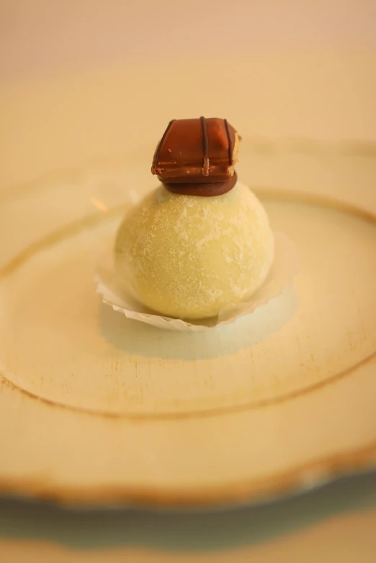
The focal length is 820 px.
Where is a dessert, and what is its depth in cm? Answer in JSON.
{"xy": [194, 226], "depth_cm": 17.9}
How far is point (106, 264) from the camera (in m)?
0.206
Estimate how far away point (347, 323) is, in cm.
18.1
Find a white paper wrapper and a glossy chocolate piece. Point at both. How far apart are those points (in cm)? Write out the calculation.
White paper wrapper: pixel (225, 315), depth: about 18.5 cm
Glossy chocolate piece: pixel (196, 152), depth: about 17.3 cm
Difference across the image: about 3.6 cm
Depth difference = 18.5 - 17.3 = 1.2 cm
Straight-line distance = sqrt(difference across the image^2 + depth difference^2) = sqrt(3.6^2 + 1.2^2) = 3.8 cm
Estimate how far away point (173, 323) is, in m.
0.183
